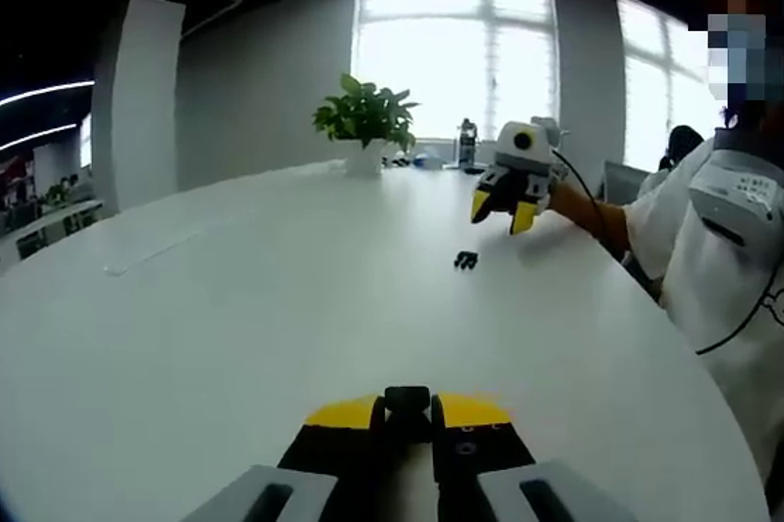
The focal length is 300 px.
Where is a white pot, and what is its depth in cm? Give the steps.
Position in the image: (364, 162)
Edges: (345, 159), (380, 157)
Span in pixels = sqrt((380 - 345)^2 + (159 - 157)^2) = 35 px
Real span ≈ 12.3 cm
Distance = focal length * real span / span in pixels = 300 * 12.3 / 35 = 105.4 cm
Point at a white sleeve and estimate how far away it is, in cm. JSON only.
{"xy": [656, 230], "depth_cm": 34.4}
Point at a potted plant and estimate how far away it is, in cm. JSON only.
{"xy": [371, 117], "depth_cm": 94.8}
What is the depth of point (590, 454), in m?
0.10
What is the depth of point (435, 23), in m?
1.99
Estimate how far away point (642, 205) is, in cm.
37.9
